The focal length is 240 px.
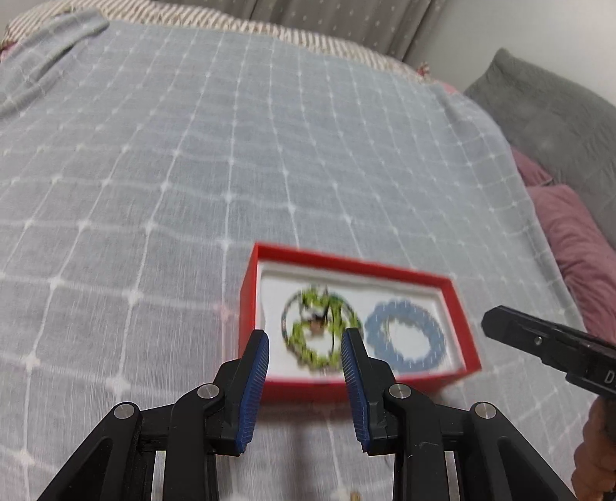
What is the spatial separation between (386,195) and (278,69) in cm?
43.7

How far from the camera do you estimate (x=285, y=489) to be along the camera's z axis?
134 mm

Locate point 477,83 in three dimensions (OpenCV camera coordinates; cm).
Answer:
(94.9, -97.8, 114.7)

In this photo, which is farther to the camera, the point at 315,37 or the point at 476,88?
the point at 476,88

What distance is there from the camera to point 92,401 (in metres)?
0.12

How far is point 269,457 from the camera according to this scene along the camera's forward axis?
147 mm

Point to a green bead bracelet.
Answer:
(314, 333)

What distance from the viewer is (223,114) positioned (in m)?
0.43

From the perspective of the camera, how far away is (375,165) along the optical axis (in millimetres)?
504

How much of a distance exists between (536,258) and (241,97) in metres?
0.72

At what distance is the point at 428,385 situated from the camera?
18.7 cm

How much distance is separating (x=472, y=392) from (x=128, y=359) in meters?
0.30

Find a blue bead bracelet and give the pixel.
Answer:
(404, 335)

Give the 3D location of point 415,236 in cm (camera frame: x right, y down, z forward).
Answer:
(15.0, -3.2, 37.7)

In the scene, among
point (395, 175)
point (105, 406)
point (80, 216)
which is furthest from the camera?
point (395, 175)

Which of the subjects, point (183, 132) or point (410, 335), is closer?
point (410, 335)

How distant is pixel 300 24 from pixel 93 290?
2.30 metres

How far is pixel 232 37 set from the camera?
0.56 metres

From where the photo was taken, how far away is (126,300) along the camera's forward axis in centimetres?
17.9
